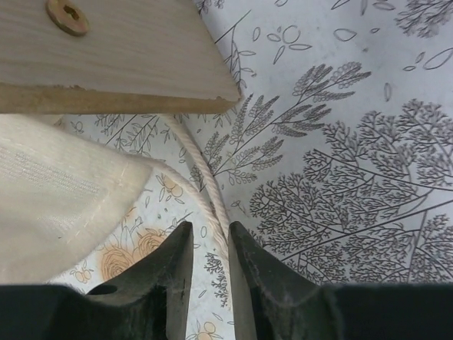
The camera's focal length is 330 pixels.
Question: Is the floral cloth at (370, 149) less than 4 centimetres from the gripper's fingertips?
A: Yes B: No
Answer: B

